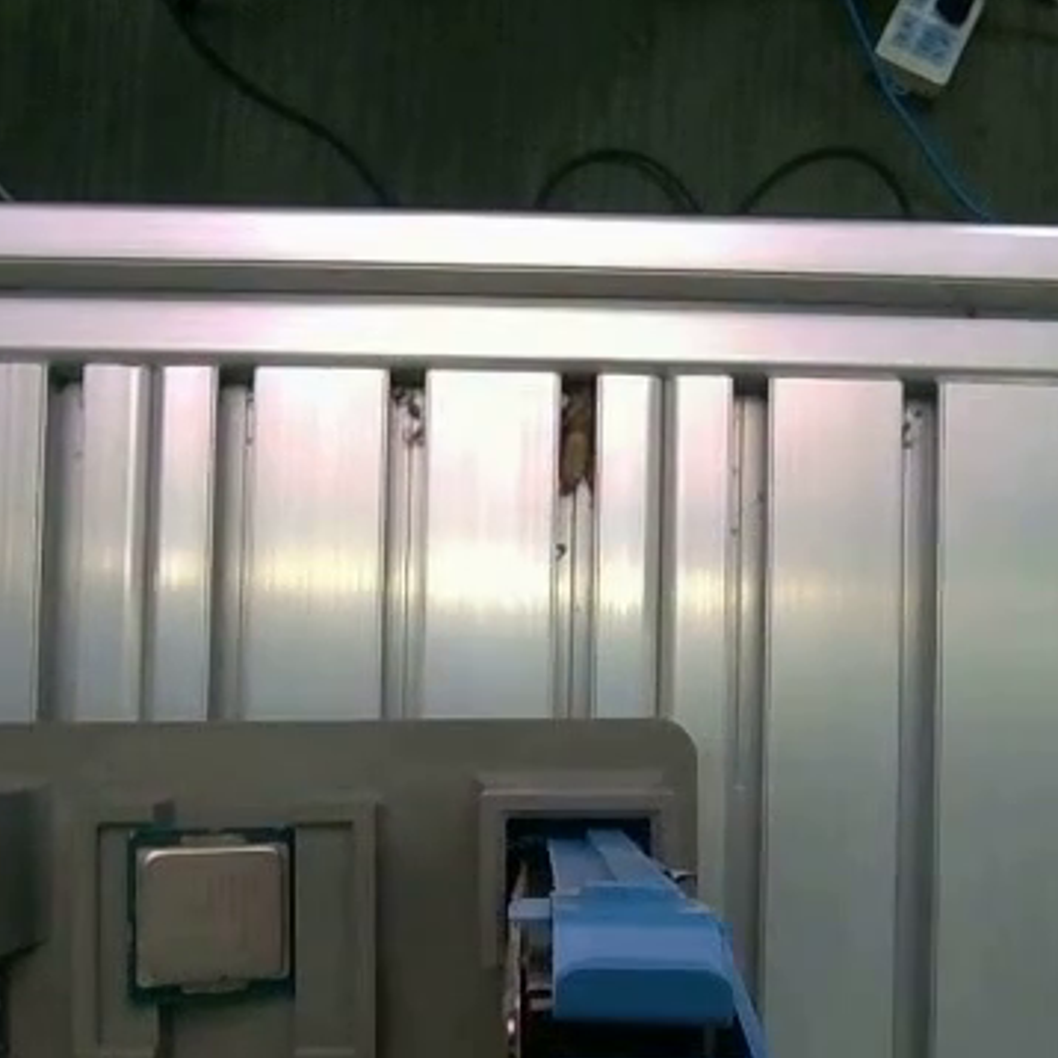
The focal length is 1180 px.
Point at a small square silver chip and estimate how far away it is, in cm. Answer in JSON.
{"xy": [211, 917], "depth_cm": 25.2}
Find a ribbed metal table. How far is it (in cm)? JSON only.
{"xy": [1018, 719], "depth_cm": 27.2}
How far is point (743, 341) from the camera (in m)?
0.27
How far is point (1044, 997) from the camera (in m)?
0.27
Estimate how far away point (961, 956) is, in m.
0.27
